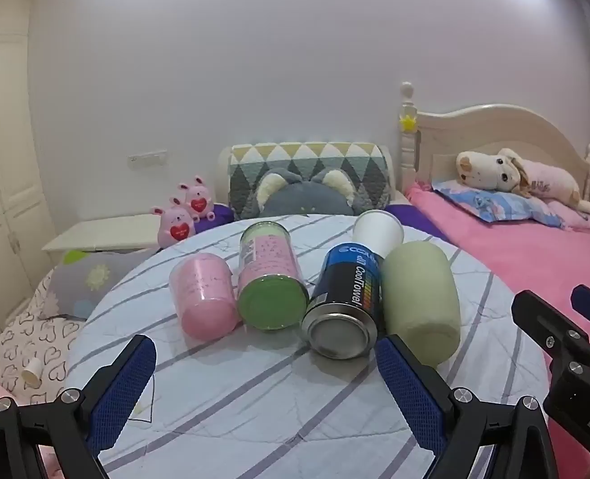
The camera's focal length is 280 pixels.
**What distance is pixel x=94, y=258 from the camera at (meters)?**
Approx. 0.947 meters.

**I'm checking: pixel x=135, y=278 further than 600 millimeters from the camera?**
No.

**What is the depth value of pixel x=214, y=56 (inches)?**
Approx. 40.5 inches.

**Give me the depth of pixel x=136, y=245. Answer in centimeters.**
Approx. 103.9 centimeters.

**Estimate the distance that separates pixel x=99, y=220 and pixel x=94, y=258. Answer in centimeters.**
Approx. 57.6 centimeters.

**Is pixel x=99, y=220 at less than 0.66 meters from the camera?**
No.

